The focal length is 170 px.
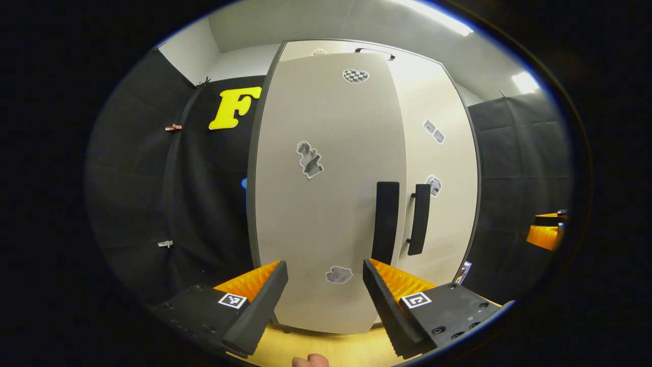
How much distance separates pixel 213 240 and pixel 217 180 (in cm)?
36.9

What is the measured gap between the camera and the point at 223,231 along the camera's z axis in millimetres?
702

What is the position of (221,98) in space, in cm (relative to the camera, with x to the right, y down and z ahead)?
(-65.2, -62.3, 72.4)

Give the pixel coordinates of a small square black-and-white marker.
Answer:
(232, 300)

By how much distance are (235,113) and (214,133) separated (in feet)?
0.567

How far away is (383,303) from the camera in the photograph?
77 mm

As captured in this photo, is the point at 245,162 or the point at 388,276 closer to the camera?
the point at 388,276

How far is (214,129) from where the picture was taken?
0.715 m

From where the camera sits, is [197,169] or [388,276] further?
[197,169]

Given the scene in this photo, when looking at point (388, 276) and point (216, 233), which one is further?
point (216, 233)

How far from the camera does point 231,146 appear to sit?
0.742 m

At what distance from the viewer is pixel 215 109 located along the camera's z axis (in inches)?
28.14

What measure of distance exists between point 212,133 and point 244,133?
206mm

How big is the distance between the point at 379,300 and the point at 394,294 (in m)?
0.014

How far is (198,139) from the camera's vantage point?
0.684 metres

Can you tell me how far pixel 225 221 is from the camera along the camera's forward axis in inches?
27.99

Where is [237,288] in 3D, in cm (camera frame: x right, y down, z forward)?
(-6.4, 8.4, 8.3)

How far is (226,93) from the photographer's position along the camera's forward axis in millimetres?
733
